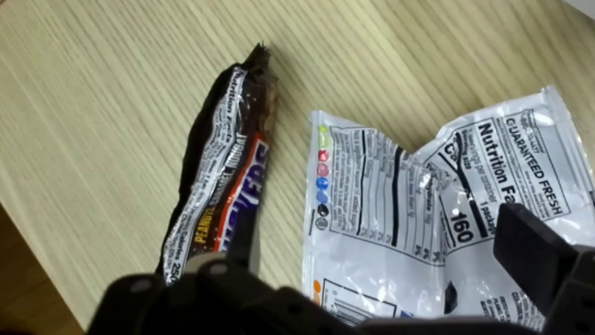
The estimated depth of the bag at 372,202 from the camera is 18 cm.
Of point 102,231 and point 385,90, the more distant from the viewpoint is point 102,231.
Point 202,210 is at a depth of 19 cm.
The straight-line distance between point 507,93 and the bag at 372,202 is 8 cm.
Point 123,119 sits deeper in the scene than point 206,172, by 5 cm.
